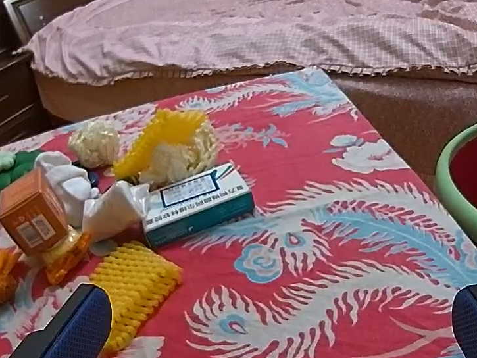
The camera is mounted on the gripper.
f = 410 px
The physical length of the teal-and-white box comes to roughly 0.087 metres.
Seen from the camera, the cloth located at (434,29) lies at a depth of 0.769 metres.
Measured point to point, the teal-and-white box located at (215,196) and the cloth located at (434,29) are 0.659 metres apart.
